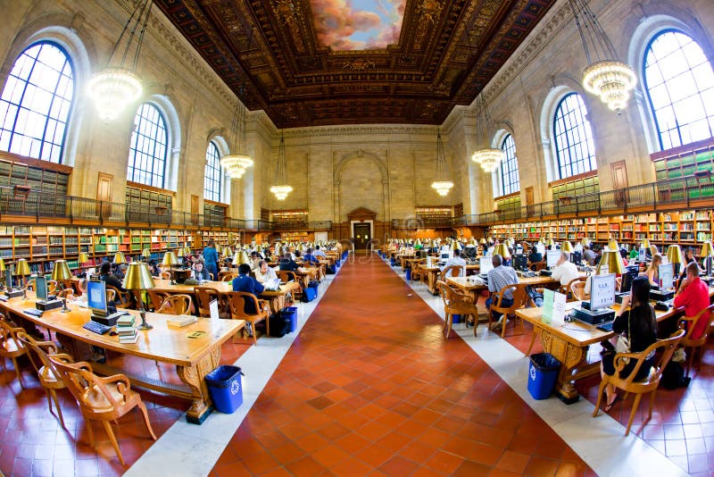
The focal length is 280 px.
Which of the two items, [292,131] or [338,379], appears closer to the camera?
[338,379]

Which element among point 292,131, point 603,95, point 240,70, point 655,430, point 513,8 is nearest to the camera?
point 655,430

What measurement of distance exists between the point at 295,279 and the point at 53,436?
435cm

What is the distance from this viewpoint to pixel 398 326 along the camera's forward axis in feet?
16.3

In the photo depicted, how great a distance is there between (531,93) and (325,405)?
713 inches

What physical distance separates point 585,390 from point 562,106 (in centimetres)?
1599

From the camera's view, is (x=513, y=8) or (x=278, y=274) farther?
(x=513, y=8)

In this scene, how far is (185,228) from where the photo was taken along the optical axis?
13758 millimetres

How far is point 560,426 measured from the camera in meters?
2.24

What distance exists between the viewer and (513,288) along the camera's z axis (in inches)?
172

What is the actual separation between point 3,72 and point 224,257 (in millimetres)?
7178

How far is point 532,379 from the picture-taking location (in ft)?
8.75

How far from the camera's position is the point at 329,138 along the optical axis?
2477cm

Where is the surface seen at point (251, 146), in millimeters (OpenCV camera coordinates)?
(-7761, -6713, 20859)

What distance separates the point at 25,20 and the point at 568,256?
48.0ft

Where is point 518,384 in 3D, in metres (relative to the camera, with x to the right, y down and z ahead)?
(1.65, 1.49, 2.90)

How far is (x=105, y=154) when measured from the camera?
1022 cm

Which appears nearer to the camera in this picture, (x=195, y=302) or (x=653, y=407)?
(x=653, y=407)

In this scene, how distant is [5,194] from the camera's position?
23.8 feet

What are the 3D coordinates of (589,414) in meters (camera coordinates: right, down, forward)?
(1.95, 1.47, 2.38)

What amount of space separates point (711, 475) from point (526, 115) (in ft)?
57.7

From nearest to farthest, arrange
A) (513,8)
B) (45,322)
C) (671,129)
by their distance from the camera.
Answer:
(45,322) < (671,129) < (513,8)

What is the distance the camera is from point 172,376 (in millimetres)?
3316
